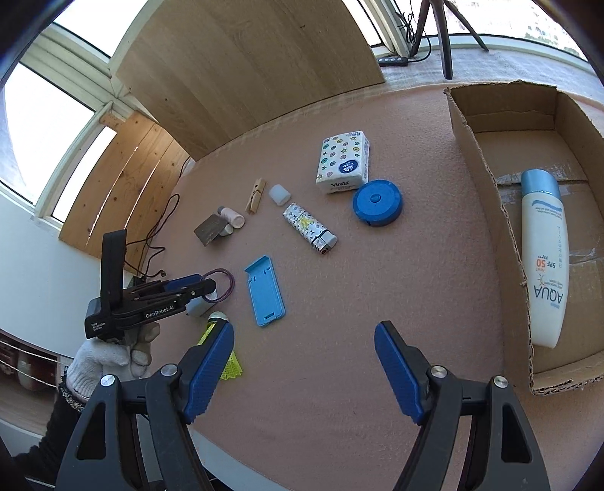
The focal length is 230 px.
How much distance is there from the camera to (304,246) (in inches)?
10.02

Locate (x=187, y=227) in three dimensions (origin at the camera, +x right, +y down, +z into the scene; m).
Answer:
(-0.243, -0.072, 0.443)

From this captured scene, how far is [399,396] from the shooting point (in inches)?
2.89

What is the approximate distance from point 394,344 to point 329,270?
14.1cm

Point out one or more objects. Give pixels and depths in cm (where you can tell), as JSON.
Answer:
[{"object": "white sunscreen bottle", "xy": [544, 257]}, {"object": "cardboard box", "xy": [476, 151], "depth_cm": 12.5}, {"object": "yellow shuttlecock", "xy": [233, 368], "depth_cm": 23.9}]

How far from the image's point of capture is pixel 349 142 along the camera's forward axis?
0.778 ft

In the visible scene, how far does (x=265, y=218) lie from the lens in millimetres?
308

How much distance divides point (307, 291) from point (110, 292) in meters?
0.209

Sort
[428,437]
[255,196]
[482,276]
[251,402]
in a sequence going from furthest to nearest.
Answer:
[255,196], [251,402], [482,276], [428,437]

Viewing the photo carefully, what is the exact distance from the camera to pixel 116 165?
45.6 centimetres

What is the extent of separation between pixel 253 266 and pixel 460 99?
305 millimetres

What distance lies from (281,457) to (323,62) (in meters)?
0.557

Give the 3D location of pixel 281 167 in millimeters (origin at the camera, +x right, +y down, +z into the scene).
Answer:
(-33, -144, 335)

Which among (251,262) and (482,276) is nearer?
(482,276)

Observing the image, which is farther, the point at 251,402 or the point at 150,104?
the point at 150,104

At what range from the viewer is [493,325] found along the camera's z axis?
0.128m

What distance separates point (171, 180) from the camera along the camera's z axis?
0.610 metres

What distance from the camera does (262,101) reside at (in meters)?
0.392
